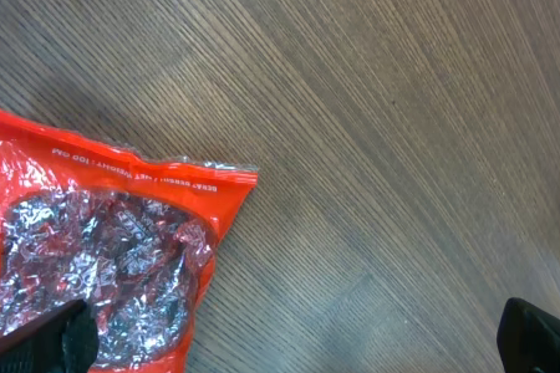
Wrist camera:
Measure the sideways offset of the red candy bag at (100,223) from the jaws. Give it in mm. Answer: left: 77mm
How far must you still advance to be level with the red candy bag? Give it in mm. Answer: approximately 62mm
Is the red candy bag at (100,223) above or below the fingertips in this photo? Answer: above
